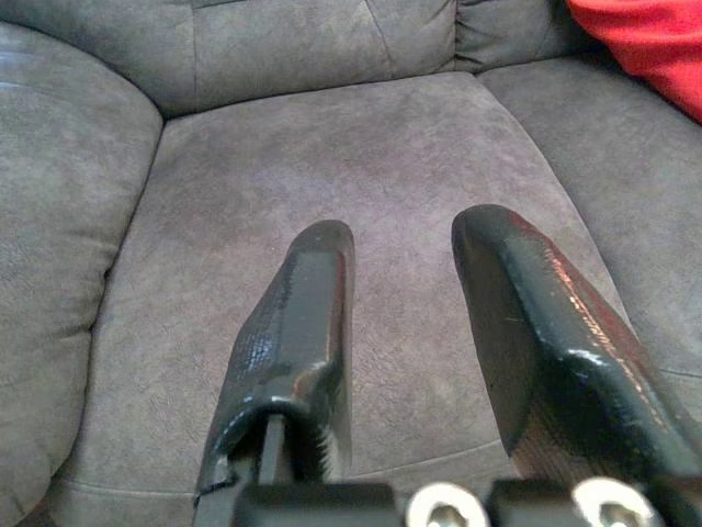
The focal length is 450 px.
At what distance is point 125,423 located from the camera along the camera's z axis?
1.145 feet

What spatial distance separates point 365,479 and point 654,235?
0.35 m

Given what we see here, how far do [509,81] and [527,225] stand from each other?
2.109 feet

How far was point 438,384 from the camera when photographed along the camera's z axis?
0.36 meters

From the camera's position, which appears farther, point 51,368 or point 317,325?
point 51,368

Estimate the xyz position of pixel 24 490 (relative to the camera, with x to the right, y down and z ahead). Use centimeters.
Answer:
(-22.1, 16.2, 29.7)

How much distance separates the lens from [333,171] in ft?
1.58

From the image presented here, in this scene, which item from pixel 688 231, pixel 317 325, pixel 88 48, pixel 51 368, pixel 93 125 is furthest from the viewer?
pixel 88 48

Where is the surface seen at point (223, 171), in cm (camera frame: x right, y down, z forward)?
(-14.8, -9.2, 50.8)

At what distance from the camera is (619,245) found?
43.0 centimetres

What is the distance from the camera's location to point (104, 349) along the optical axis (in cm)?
37.9

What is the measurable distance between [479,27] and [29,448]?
2.333 ft

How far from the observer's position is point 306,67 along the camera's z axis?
2.009 feet

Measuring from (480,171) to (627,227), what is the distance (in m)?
0.15

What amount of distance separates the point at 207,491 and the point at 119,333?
1.234 ft

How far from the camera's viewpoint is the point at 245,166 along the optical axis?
50.8 centimetres

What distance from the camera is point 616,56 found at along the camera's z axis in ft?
1.88

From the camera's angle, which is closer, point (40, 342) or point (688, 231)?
point (40, 342)

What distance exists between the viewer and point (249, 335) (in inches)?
2.50

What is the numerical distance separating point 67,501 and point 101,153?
0.34 m

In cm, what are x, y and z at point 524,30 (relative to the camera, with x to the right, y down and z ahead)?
(25.2, -32.2, 64.4)

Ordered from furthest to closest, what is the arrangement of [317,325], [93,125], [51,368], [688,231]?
1. [93,125]
2. [688,231]
3. [51,368]
4. [317,325]

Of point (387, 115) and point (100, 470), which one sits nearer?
point (100, 470)
